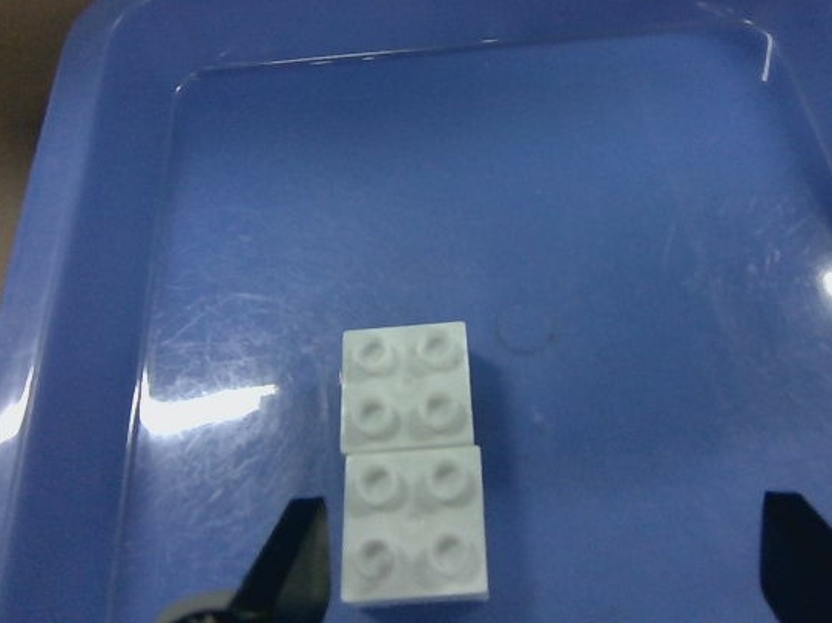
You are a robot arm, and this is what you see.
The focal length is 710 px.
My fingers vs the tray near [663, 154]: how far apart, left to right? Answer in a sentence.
I need to move sideways to line up with the tray, and the move is 4.6 cm right.

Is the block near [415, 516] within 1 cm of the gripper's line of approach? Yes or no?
no

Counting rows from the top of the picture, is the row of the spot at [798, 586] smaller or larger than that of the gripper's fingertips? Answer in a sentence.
The row number is larger for the spot at [798, 586].

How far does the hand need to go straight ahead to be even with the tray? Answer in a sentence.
Along the gripper's pointing direction, the tray lies ahead of the fingertips by 8.6 cm.

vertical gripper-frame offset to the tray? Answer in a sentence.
In end-effector coordinates, the vertical delta from the gripper's pointing axis to the tray is 8.2 cm up.

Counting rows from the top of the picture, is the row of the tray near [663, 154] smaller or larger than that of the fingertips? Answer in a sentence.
The row number is smaller for the tray near [663, 154].

